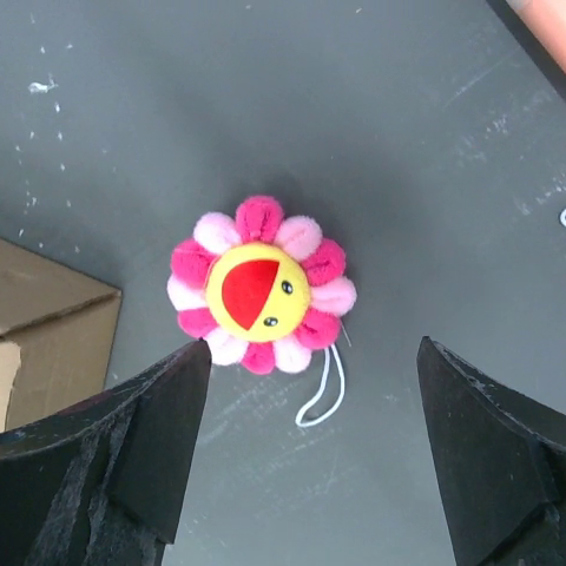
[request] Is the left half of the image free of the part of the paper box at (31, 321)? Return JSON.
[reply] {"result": "no"}
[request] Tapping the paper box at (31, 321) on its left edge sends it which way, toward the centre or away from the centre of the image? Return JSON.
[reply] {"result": "toward the centre"}
